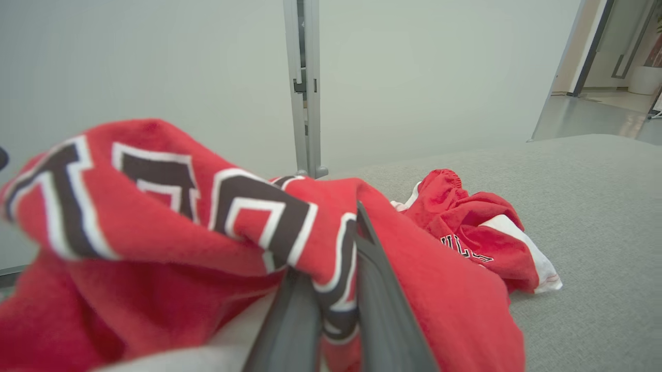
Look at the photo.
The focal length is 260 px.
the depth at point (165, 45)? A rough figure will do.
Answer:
56 cm.
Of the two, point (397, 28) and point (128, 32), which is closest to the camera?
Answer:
Point (128, 32).
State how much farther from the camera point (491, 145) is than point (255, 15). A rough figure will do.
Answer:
44 cm.
